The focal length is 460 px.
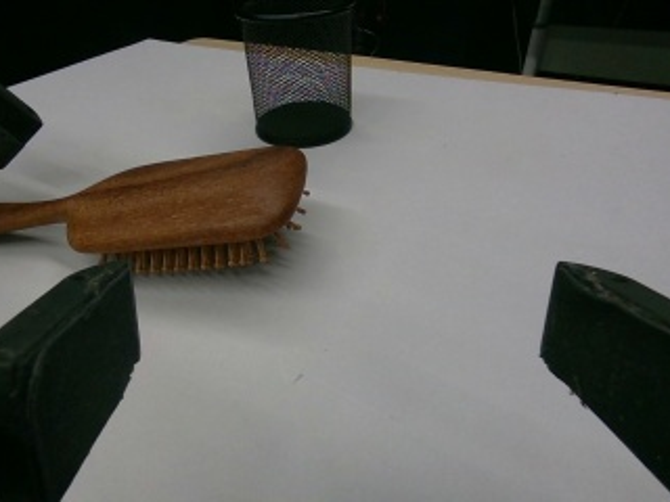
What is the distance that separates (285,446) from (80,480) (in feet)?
0.250

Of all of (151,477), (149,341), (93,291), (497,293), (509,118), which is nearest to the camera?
(93,291)

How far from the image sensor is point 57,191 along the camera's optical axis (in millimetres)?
321

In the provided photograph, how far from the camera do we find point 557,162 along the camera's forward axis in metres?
0.330

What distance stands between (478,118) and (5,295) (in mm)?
365

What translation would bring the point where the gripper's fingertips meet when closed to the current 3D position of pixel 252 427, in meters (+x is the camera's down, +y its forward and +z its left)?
(0.063, 0.064, 0.032)

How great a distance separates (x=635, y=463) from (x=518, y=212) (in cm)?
15.3

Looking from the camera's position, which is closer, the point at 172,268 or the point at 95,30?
the point at 172,268

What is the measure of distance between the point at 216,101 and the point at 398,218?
26.1 centimetres

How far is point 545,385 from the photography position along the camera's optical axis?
190mm

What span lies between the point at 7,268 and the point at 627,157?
1.348 ft

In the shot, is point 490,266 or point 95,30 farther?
point 95,30

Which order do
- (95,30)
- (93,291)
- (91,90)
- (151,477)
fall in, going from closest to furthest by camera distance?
1. (93,291)
2. (151,477)
3. (91,90)
4. (95,30)

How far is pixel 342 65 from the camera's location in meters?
0.338

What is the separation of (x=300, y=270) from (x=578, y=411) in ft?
0.457

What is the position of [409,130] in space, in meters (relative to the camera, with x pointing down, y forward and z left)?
(-0.099, 0.378, -0.060)

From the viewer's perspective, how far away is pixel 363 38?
6.405 ft

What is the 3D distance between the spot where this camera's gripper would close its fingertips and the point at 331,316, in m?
0.112

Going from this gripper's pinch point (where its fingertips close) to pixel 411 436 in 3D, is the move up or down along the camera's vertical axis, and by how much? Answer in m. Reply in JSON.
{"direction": "down", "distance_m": 0.063}

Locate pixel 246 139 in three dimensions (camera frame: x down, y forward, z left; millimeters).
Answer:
(-94, 377, 75)

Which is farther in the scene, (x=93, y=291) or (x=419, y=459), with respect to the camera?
(x=419, y=459)

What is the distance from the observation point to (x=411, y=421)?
17.8 cm

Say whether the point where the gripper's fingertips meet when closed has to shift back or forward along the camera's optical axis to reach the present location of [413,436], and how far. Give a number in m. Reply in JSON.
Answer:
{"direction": "forward", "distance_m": 0.061}

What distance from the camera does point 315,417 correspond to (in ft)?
0.590

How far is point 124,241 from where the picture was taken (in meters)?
0.218

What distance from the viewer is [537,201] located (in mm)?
293

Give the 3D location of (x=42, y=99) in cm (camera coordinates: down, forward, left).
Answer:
(-16.6, 46.9, 31.8)
